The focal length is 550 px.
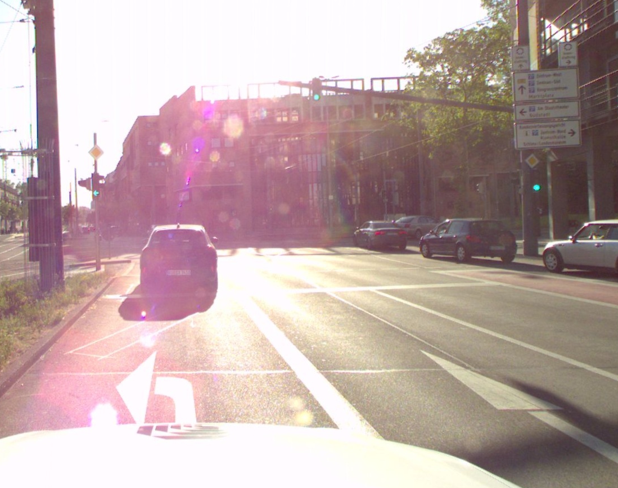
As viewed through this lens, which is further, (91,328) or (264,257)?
(264,257)

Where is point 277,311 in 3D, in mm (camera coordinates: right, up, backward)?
(-627, -1101, -9207)

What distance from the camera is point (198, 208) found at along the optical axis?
7312cm

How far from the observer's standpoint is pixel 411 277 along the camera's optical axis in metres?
14.8

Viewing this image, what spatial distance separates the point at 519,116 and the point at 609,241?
29.7ft

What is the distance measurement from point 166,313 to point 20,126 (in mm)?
15954

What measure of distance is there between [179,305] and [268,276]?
209 inches

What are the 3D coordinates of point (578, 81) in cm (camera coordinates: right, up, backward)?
(927, 591, -2265)

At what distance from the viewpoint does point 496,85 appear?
4519cm

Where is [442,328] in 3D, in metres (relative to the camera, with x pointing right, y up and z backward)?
(1.66, -1.12, -8.19)

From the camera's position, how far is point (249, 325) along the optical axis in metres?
8.00

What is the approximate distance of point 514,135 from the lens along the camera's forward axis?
22.7 m

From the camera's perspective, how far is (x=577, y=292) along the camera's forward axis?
12.3m

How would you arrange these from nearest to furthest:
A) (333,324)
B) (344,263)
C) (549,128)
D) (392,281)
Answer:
(333,324), (392,281), (344,263), (549,128)

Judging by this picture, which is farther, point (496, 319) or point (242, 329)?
point (496, 319)

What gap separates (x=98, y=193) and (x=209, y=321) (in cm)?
1071

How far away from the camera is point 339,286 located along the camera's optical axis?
12718 millimetres

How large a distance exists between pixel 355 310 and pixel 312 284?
12.9ft

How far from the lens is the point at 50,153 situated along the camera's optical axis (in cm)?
965

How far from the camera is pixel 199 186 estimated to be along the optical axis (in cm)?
7435

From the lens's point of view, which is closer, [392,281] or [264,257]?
[392,281]

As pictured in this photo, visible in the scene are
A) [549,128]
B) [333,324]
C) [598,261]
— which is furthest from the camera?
[549,128]

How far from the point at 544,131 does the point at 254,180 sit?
54.8m
